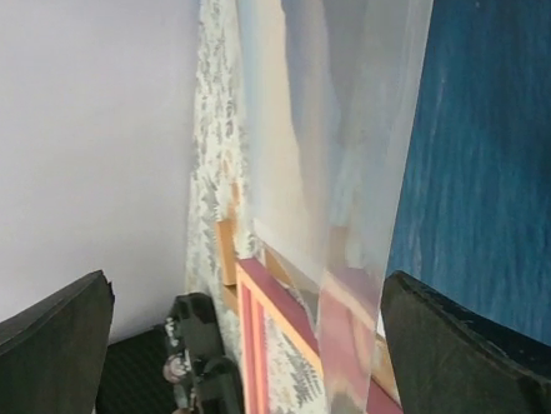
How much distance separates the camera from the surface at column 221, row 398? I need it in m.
0.714m
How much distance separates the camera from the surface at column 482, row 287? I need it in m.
0.237m
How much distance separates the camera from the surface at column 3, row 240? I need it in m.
0.757m
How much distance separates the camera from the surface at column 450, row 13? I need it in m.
0.230m
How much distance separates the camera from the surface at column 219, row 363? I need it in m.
0.707m
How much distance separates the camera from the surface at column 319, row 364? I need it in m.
0.407m
